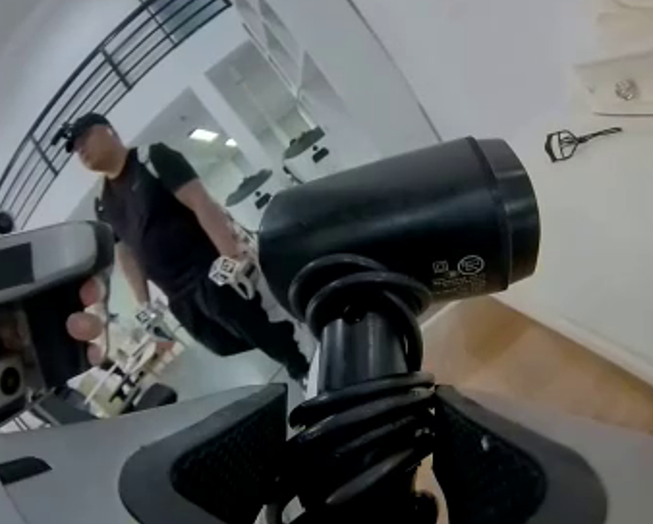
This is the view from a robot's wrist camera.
Prompt: i need the depth for the spot at pixel 439,28
A rough figure will do.
Response: 61 centimetres

Prompt: What depth would a depth sensor at the camera report for the black hair dryer at pixel 402,231? A rough figure will do. If something is missing from the image, reply n/a.
Response: 11 centimetres

